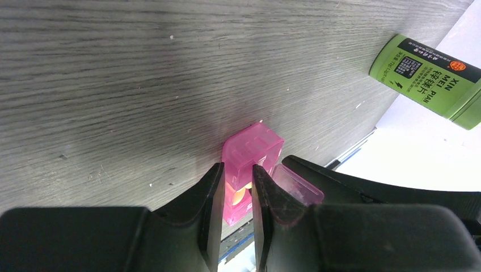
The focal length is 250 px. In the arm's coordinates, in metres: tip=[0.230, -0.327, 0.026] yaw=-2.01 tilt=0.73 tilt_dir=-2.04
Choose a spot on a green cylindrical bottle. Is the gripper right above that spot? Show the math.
Green cylindrical bottle: at (430, 76)
Spot straight below the gripper: (235, 166)
Gap right in the picture ≈ 0.199 m
Gap up in the picture ≈ -0.008 m (measured parallel to the ground, though from here the point appears above the landing spot)
Picture right, in the arm's axes = (cos(yaw), sin(yaw)) = (cos(-2.01), sin(-2.01)) = (-0.425, -0.905)
Picture up, in the arm's axes = (-sin(yaw), cos(yaw)) = (0.905, -0.425)
Move = gap right · picture right + gap up · picture up = 0.199 · (-0.425, -0.905) + (-0.008) · (0.905, -0.425) = (-0.092, -0.177) m
Target = tip + move = (0.230, -0.327) + (-0.092, -0.177) = (0.138, -0.504) m
Length of the move = √((-0.092)² + (-0.177)²) = 0.199 m
Lined up (within 0.02 m)? 0.199 ≥ 0.02, so no
